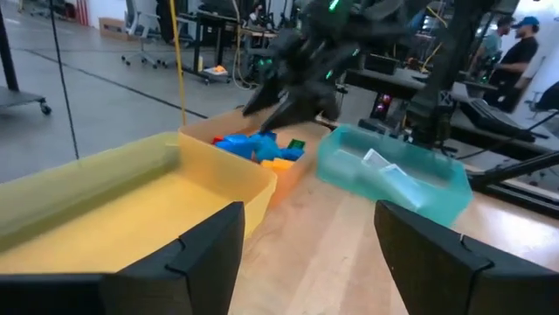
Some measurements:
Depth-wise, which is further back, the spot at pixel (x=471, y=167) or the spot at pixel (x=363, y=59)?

the spot at pixel (x=471, y=167)

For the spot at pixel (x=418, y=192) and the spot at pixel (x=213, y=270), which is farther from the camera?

the spot at pixel (x=418, y=192)

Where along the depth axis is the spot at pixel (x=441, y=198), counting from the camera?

around 43.5cm

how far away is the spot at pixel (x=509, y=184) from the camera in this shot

around 62.8cm

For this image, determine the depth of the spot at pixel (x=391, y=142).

around 61.6cm

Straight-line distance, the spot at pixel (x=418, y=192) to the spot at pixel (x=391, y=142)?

around 18.2cm

